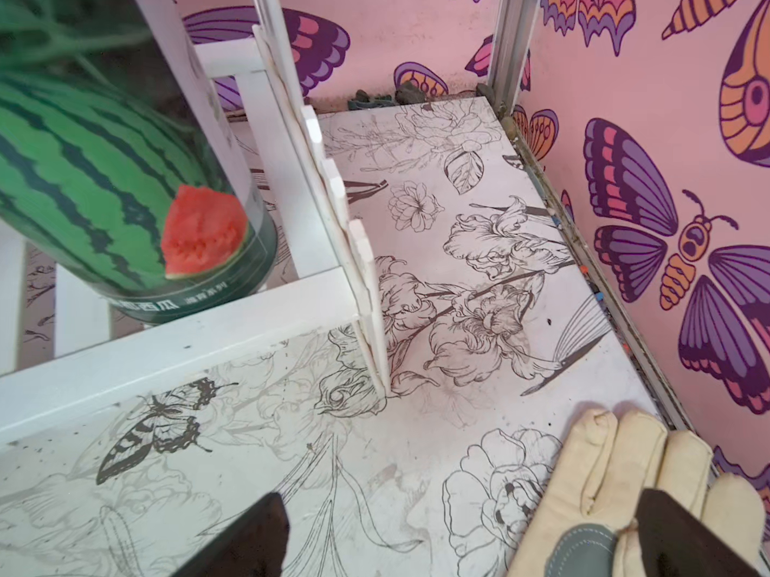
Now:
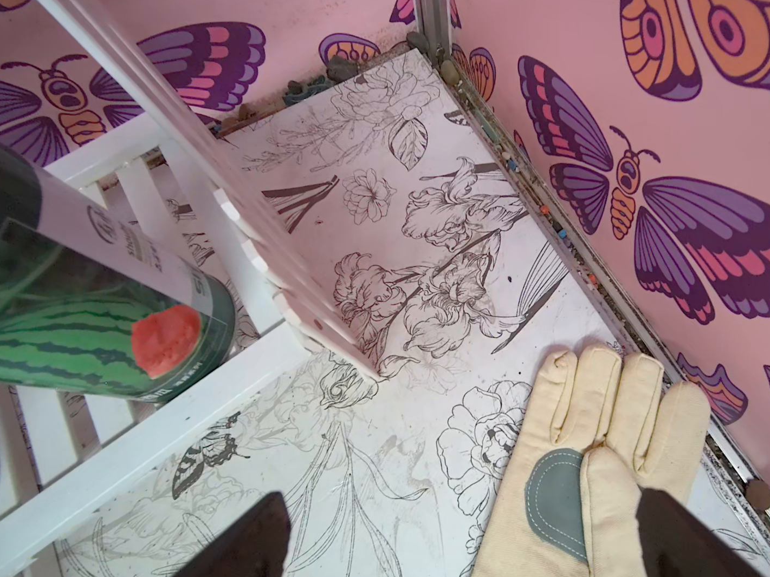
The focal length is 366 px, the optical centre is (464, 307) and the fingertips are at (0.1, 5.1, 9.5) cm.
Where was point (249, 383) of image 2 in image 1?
[278, 324]
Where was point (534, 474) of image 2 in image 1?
[558, 550]
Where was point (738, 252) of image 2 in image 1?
out of view
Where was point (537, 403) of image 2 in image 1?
[569, 462]
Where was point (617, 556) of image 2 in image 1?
out of view
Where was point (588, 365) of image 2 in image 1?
[631, 431]
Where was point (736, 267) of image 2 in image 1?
out of view
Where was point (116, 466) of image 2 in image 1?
[72, 384]
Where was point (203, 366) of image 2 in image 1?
[226, 290]
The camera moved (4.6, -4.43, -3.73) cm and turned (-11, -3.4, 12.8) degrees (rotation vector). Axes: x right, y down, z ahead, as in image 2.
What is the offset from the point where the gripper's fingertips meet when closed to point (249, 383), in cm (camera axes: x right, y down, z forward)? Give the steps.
Match in image 1: (278, 324)
Lens distortion: small
Without the rotation = (278, 324) rotated by (11, 3.4, -12.8) degrees = (305, 292)
Shift in y = 292 - 383 = -91 px
Pixels from centre = 292 - 307 = -15 px
Depth = (focal length * move down - pixels from centre * move ahead) / shift = (366 * (-4.43) - (-15) * (-3.73)) / (-91) = (-1621.38 - 55.95) / (-91) = -1677.33 / (-91) = 18.4 cm
Right of the camera ~ -10.8 cm
Down from the camera ~ 3.6 cm
Offset = (right, down, depth) - fingertips = (-10.8, 3.6, 18.4) - (0.1, 5.1, 9.5) = (-10.9, -1.5, 8.9) cm
Would closing now pinch that exact spot? no
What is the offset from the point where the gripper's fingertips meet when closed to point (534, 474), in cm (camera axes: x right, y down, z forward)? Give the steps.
Match in image 1: (558, 550)
Lens distortion: small
Without the rotation = (558, 550) rotated by (11, 3.4, -12.8) degrees = (612, 437)
Shift in x = 612 - 534 = 78 px
Pixels from centre = 612 - 464 = 148 px
Depth = (focal length * move right - pixels from centre * move ahead) / shift = (366 * 4.6 - 148 * (-3.73)) / 78 = (1683.6 - (-552.04)) / 78 = 2235.64 / 78 = 28.7 cm
Right of the camera ~ 5.5 cm
Down from the camera ~ 12.3 cm
Offset = (right, down, depth) - fingertips = (5.5, 12.3, 28.7) - (0.1, 5.1, 9.5) = (5.4, 7.2, 19.2) cm
Would closing now pinch that exact spot? no
